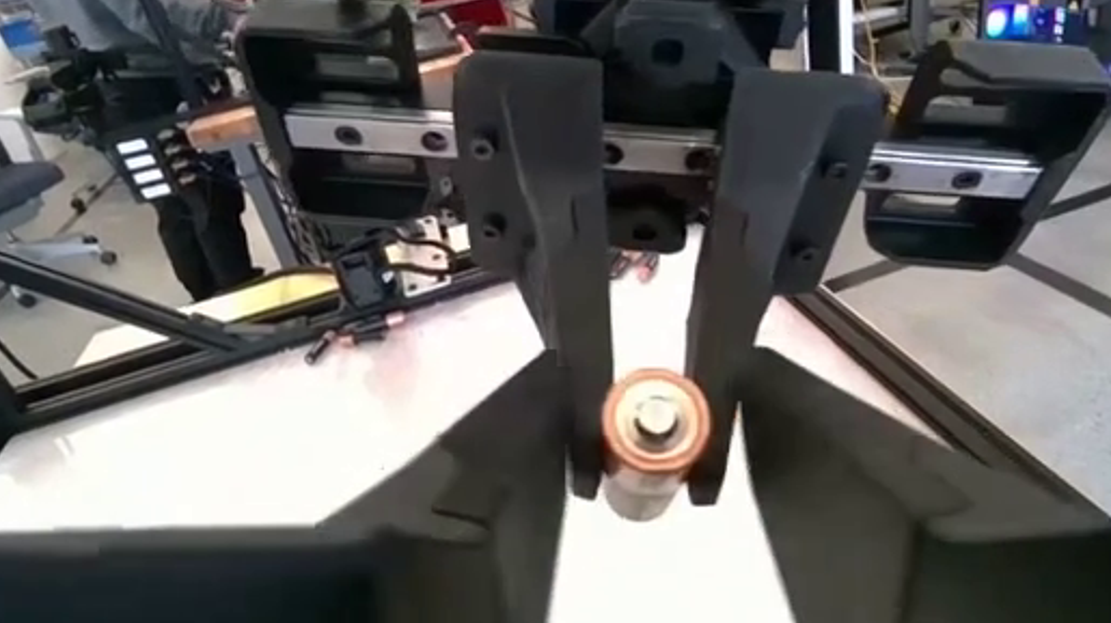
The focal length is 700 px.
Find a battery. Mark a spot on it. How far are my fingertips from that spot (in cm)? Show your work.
Where the fingertips would meet: pixel (657, 387), depth ≈ 10.9 cm
Battery: pixel (656, 414), depth ≈ 9.5 cm
Ahead = object depth − fingertip depth = 9.5 − 10.9 = -1.4 cm
Right of the fingertips ≈ -0.1 cm
Down from the fingertips ≈ 0.1 cm
Distance = √(ahead² + right² + down²) = √((-1.4)² + (-0.1)² + 0.1²) = 1.4 cm
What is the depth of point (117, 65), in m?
1.76
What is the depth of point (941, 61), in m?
0.15
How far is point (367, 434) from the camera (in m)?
0.57
